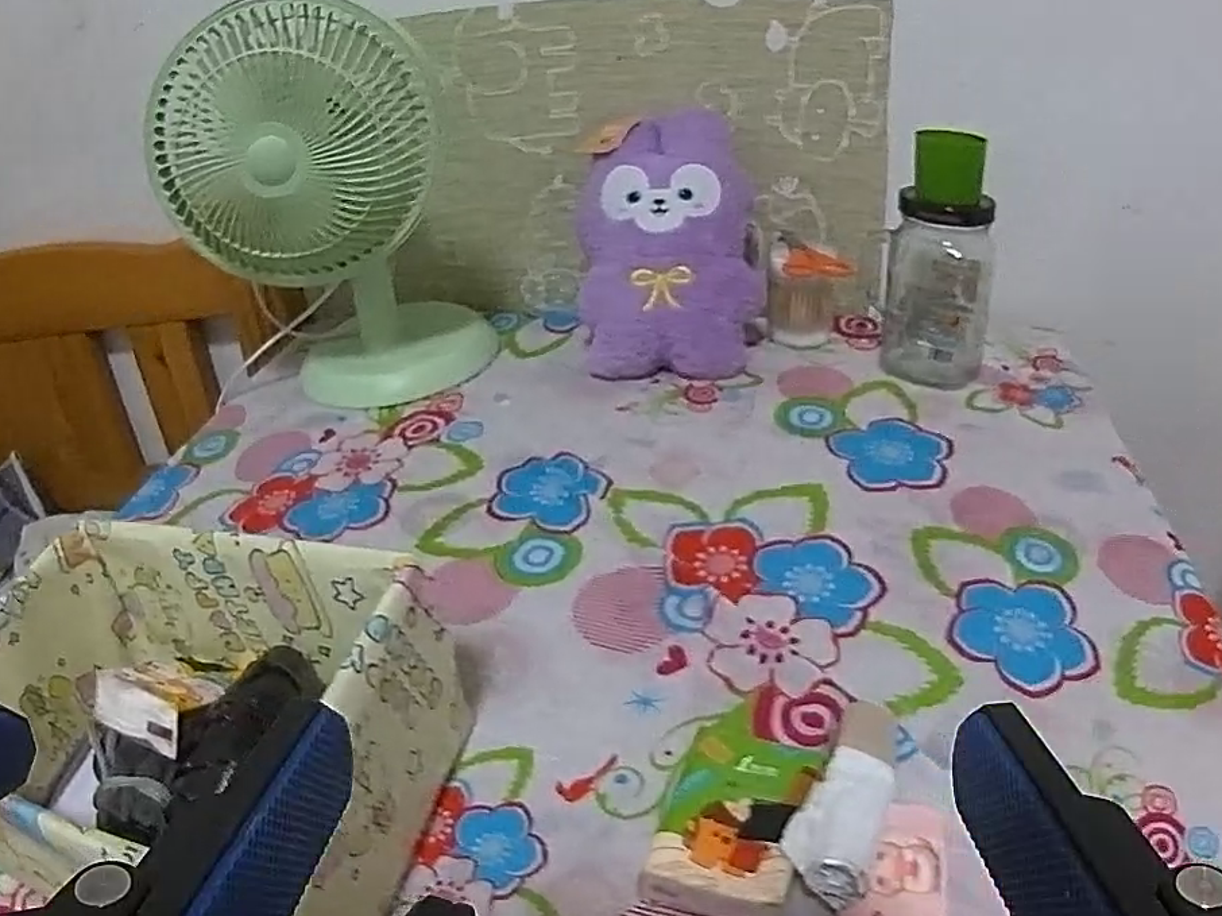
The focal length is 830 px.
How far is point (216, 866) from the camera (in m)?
0.07
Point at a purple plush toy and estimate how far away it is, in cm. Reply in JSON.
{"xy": [668, 197], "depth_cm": 60.0}
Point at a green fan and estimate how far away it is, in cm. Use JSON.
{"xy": [293, 136], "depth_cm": 45.9}
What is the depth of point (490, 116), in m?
0.66
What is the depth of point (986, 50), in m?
0.58
